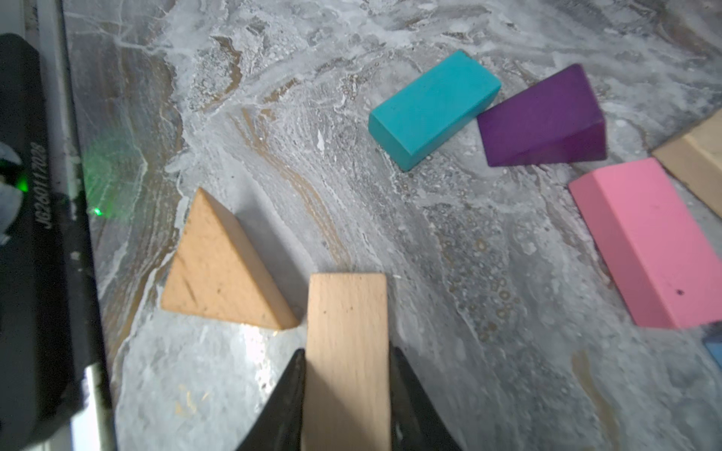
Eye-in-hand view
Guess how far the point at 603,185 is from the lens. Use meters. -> 0.103 m
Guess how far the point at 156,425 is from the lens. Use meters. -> 0.091 m
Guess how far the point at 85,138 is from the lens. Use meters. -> 0.129 m
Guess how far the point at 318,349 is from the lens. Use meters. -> 0.084 m
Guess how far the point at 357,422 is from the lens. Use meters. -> 0.078 m
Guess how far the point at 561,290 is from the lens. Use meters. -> 0.103 m
